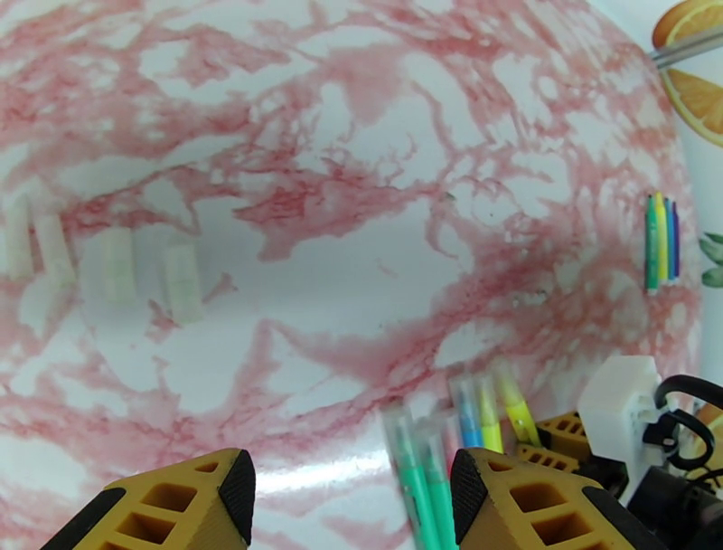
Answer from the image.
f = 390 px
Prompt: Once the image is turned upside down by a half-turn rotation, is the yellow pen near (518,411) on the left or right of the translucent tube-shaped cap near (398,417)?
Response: Left.

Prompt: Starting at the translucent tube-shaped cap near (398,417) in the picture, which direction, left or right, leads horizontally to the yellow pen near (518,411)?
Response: Right.

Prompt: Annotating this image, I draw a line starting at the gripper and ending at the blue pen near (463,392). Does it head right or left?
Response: Right.

